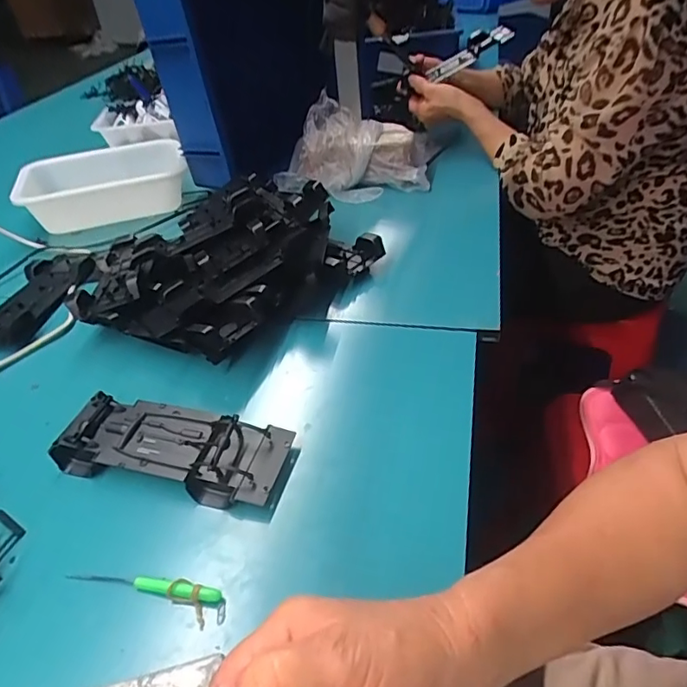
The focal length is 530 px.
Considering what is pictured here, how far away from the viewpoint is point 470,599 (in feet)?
0.846

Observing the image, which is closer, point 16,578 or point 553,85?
point 16,578

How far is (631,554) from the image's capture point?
300 millimetres

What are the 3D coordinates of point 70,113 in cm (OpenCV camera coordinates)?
(-72.5, -61.0, 141.1)

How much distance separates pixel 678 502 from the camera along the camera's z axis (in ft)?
1.058

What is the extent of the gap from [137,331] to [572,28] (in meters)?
0.940

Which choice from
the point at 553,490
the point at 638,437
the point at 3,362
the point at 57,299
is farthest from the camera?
the point at 553,490

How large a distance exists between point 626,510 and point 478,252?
25.10 inches

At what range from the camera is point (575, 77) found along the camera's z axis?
85.4 centimetres

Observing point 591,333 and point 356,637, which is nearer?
point 356,637

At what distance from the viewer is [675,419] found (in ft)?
2.224

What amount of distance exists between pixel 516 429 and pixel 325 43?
666 mm

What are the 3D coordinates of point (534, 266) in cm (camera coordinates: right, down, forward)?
(34.6, -14.0, 96.3)

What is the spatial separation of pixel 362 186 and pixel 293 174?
0.364 ft

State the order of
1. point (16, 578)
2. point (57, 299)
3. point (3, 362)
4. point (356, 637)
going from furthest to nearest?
point (57, 299) > point (3, 362) > point (16, 578) > point (356, 637)

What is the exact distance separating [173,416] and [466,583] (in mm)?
288

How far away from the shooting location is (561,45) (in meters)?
0.978

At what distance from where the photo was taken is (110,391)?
51.8 cm

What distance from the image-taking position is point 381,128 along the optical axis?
0.871 metres

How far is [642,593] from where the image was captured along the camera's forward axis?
0.298 m

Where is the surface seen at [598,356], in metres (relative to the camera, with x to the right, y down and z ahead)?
(0.526, 0.026, 1.097)

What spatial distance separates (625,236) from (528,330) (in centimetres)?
23.9

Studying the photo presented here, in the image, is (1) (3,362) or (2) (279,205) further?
(2) (279,205)
